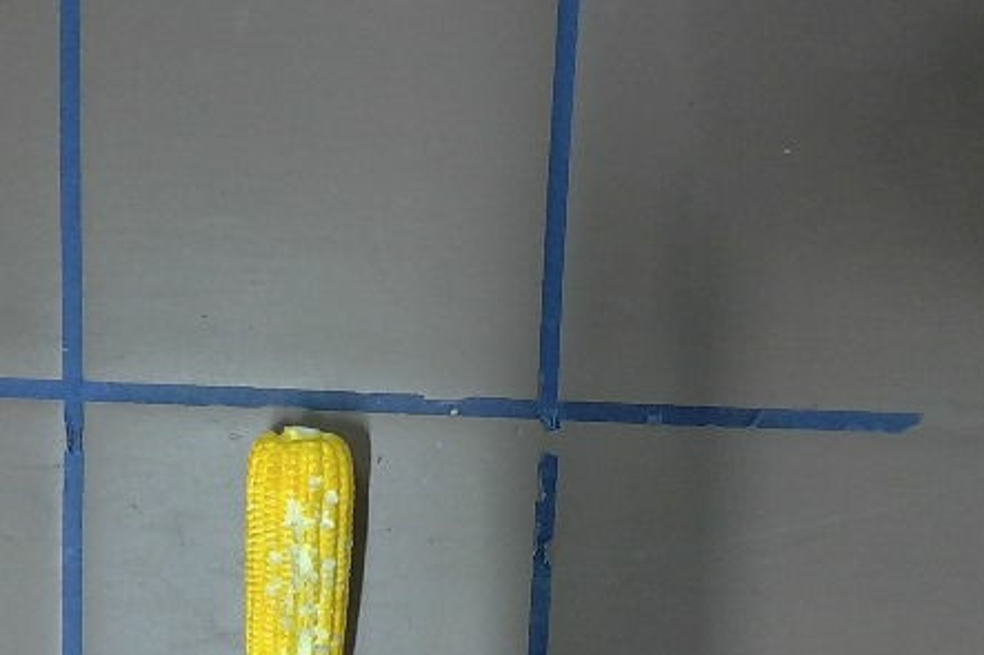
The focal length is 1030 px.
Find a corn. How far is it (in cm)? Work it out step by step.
Position in the image: (300, 596)
Opposite edges: (246, 610), (348, 613)
Size in pixels = sqrt((348 - 246)**2 + (613 - 610)**2) = 102 px
Real size ~ 4.9 cm
Distance = focal length * real size / size in pixels = 1030 * 4.9 / 102 = 49.5 cm
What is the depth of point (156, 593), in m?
0.530
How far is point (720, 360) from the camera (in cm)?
51.1
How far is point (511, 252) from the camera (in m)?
0.506
